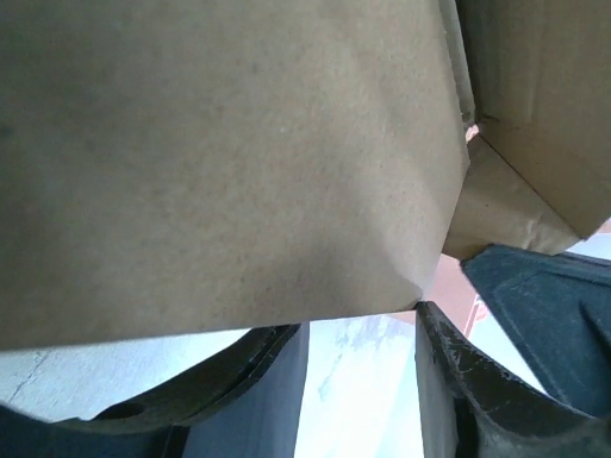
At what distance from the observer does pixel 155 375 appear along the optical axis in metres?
0.208

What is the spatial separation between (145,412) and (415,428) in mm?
719

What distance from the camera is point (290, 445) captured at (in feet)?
0.397

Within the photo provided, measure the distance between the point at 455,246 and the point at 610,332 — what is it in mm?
52

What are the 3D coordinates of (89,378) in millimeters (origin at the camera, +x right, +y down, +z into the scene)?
(-68, 49, 178)

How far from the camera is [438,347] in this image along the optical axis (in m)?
0.100

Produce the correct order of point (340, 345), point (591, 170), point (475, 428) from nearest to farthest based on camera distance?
point (475, 428) → point (591, 170) → point (340, 345)

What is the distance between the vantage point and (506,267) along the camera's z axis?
143mm

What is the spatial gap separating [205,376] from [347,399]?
41.9 cm

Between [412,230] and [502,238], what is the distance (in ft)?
0.122

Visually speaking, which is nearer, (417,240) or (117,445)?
(117,445)

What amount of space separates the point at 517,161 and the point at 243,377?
9.2cm

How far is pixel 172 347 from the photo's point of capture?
0.213 meters

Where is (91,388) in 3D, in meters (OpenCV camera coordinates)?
(-0.068, 0.052, 0.179)

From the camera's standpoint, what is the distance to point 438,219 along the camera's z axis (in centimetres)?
13.7

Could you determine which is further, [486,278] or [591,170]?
[486,278]

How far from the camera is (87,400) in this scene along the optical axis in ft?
0.588

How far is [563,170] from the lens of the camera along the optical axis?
4.80 inches

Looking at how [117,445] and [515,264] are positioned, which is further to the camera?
[515,264]

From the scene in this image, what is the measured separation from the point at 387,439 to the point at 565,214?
675 millimetres

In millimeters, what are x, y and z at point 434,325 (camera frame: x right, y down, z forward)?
(30, 22, 115)

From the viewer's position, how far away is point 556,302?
141mm

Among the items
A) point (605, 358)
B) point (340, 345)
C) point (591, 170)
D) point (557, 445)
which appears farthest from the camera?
point (340, 345)
